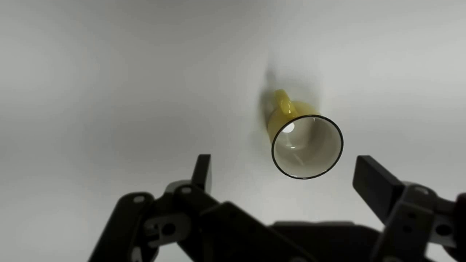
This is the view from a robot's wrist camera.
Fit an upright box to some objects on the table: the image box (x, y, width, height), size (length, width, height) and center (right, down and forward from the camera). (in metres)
1. yellow mug: [267, 89, 76, 90], [0.110, 0.097, 0.094], [0.101, -0.003, 0.392] m

